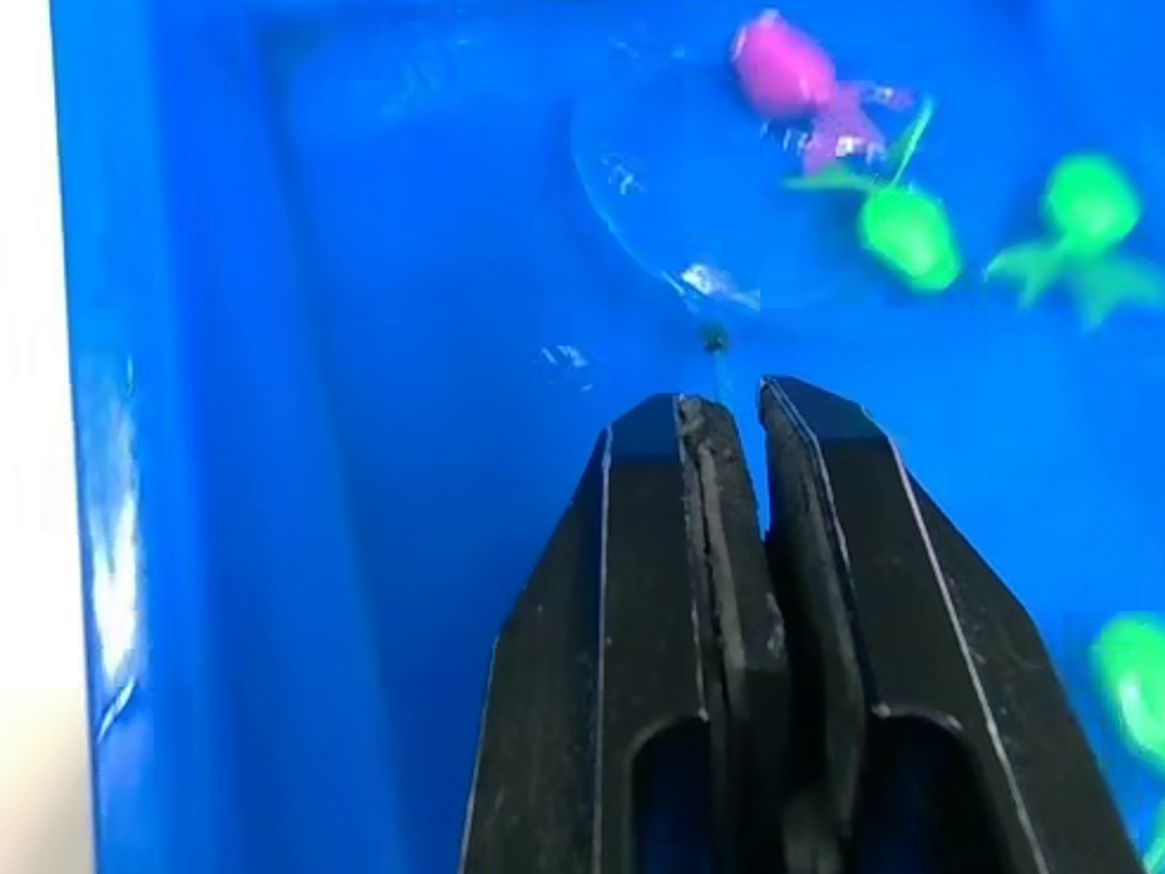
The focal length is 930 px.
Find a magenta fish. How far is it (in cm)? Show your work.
Pixel: (787, 74)
Opposite edges: (732, 54), (884, 151)
Span in pixels = sqrt((884 - 732)^2 + (151 - 54)^2) = 180 px
Physical span: about 3.9 cm
Distance = focal length * physical span / span in pixels = 930 * 3.9 / 180 = 20.1 cm
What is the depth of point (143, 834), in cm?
7.2
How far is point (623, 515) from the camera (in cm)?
6.9
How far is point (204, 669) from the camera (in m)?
0.08
